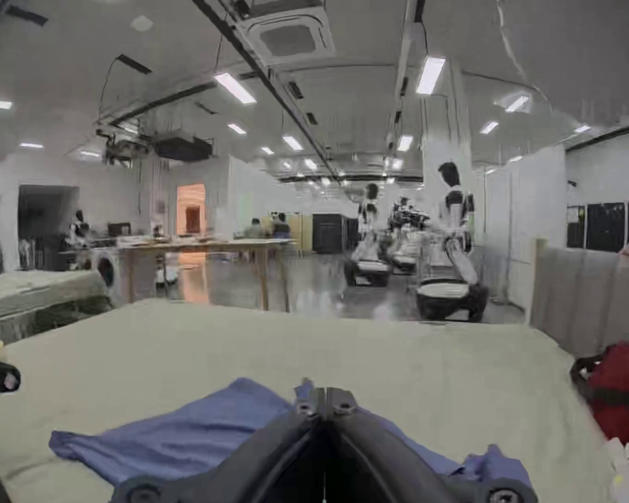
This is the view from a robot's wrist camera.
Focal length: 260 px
Depth of the surface at x=375, y=148 from the viewer (meters)? Tell me briefly.
About 8.49 m from the camera.

I'm trying to figure out how much farther back the surface at x=495, y=194 is than the surface at x=392, y=372. Any idea (meters)? Tell me briefly.
Close to 2.47 m.

Checking: how far is the surface at x=363, y=90 from my camera right now (meters)? Tell me briefly.
Looks like 6.66 m.

I'd like the distance from the camera to the surface at x=205, y=282. [meters] Tell me briefly.
I'd estimate 4.49 m.

Camera-to-surface at x=289, y=184 range (meters)? Tell me briefly.
Maybe 9.08 m.

please estimate depth for the surface at x=518, y=276
[meters] Tell me briefly.
Approximately 2.44 m.

Distance of the surface at x=518, y=276 relative to the surface at x=363, y=90 (meters)? Tell me briefly.
approx 6.54 m

How far from the surface at x=392, y=372 is the surface at x=375, y=148 (meters)? Tell me briefly.
That's roughly 8.96 m.

